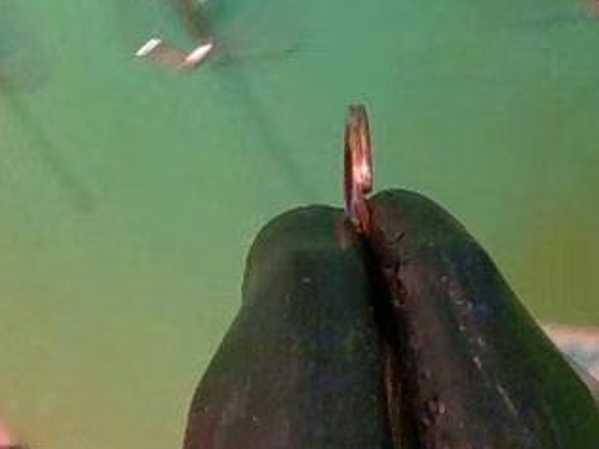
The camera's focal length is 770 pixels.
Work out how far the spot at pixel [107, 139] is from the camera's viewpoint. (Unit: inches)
8.8 in
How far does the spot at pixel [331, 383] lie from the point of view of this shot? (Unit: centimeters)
6.3 cm
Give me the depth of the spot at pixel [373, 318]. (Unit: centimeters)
7.5 cm
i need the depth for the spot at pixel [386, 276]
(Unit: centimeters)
7.7 cm
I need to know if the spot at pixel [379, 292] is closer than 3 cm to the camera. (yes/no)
no
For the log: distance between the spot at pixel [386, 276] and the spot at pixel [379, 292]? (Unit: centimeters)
0.2 cm
